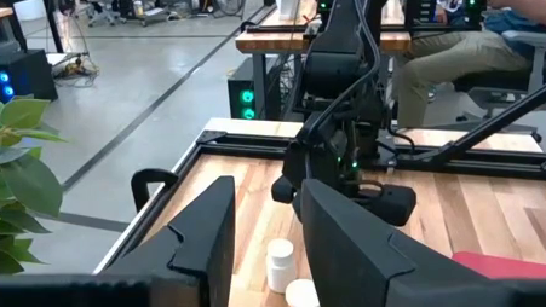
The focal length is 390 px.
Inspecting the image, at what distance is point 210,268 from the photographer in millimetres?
69

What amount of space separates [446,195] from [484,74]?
5.232 ft

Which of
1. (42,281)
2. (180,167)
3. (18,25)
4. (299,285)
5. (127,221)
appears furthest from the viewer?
(18,25)

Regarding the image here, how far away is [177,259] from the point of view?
0.06 metres

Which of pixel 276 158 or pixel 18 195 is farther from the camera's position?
pixel 276 158

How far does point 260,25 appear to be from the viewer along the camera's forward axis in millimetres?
2008

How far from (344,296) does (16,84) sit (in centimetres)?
386.2

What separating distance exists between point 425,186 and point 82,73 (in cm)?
432.9

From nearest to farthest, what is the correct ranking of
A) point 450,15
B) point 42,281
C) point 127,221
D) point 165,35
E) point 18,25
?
point 42,281 → point 450,15 → point 127,221 → point 18,25 → point 165,35

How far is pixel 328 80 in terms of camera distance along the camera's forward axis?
1.497ft

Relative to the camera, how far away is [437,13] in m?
1.92

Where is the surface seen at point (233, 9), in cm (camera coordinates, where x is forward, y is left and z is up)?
(637.2, 67.3, 241.2)

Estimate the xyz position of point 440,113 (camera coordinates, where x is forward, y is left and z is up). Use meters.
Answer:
(2.317, -0.946, 0.236)

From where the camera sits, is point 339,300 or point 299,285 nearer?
point 339,300

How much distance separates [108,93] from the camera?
3.70 meters

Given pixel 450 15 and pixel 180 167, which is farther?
pixel 450 15

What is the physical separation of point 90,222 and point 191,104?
1578 mm

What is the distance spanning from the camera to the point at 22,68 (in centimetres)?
319.5

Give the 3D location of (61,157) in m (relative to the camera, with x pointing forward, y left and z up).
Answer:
(2.665, 1.511, -0.032)

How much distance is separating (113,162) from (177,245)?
274.9 cm

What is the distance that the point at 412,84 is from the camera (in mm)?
2101

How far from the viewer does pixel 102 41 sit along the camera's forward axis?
5322 millimetres

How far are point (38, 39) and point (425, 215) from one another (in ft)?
16.44
